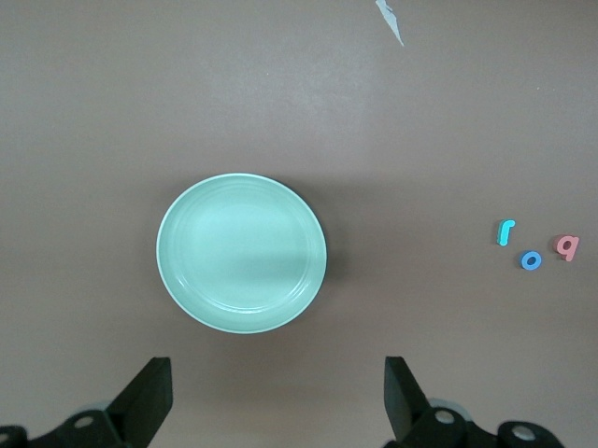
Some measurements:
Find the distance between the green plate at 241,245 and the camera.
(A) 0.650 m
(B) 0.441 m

B

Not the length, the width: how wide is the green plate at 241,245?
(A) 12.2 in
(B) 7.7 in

B

